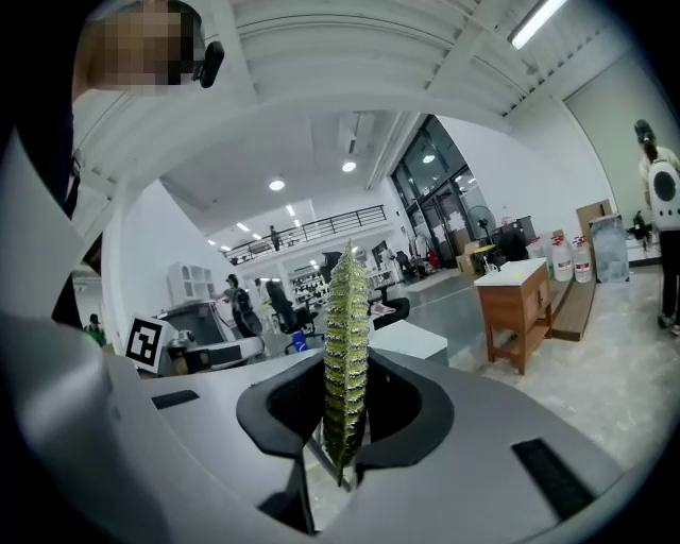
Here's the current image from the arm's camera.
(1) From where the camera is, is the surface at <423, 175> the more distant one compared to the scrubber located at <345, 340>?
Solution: yes
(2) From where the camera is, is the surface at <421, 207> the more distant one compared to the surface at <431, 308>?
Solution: yes
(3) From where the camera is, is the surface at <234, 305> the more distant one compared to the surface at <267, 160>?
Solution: no
